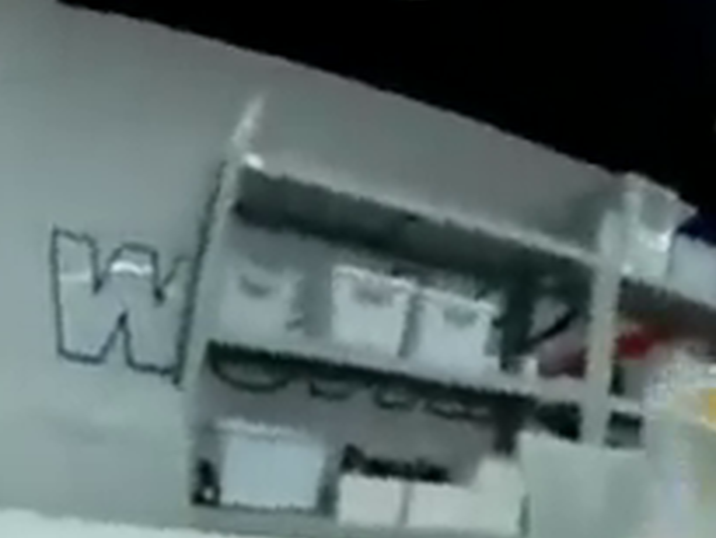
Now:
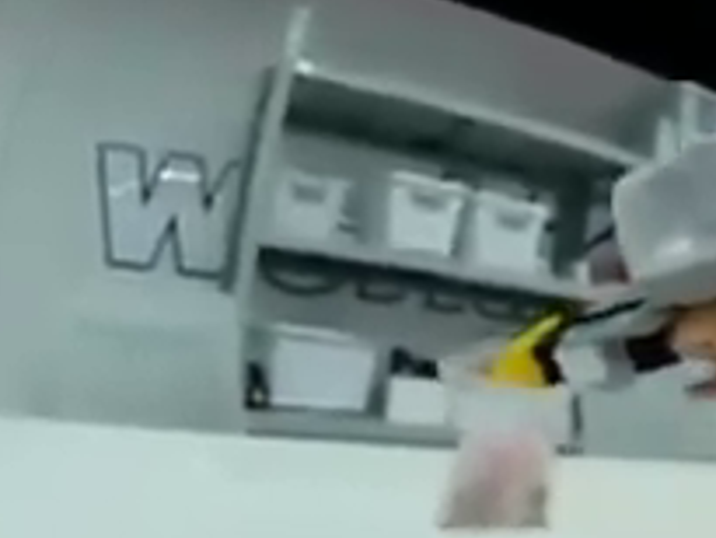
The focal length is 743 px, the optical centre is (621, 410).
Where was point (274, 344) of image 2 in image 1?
[224, 441]
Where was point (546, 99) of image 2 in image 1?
[492, 194]
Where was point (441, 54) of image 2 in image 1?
[389, 149]
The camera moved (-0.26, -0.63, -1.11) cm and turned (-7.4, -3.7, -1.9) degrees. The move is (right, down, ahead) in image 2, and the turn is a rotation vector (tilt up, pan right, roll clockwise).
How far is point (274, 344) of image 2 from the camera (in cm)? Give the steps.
Match in image 1: (224, 441)
Lens distortion: too large to triangulate
Estimated depth ≈ 234.7 cm
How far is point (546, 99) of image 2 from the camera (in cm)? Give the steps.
Match in image 1: (492, 194)
Lens distortion: too large to triangulate
Estimated depth ≈ 331.7 cm
